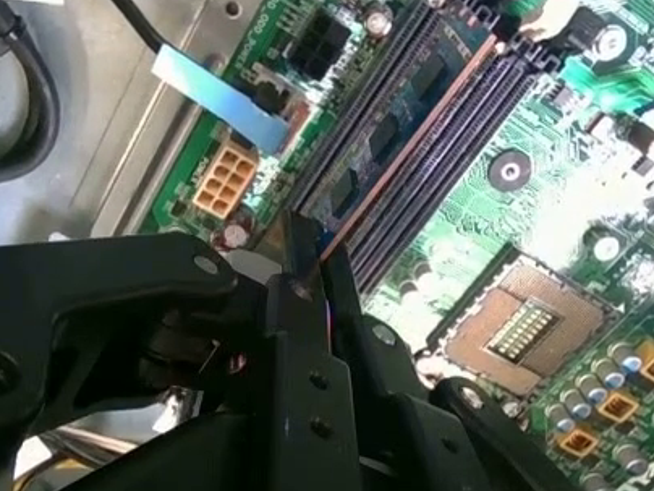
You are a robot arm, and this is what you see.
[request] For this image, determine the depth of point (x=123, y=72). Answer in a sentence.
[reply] It's 17.5 centimeters away.
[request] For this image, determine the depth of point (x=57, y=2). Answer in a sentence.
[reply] It's 13.9 centimeters away.
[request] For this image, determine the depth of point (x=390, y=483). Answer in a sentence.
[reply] It's 8.7 centimeters away.
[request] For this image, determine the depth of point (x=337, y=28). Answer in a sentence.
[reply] It's 14.8 centimeters away.
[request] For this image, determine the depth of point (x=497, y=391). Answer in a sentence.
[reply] It's 21.3 centimeters away.
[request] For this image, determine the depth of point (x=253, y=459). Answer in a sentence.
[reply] It's 7.7 centimeters away.
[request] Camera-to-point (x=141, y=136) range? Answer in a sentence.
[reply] Point (x=141, y=136) sits about 18.1 centimeters away.
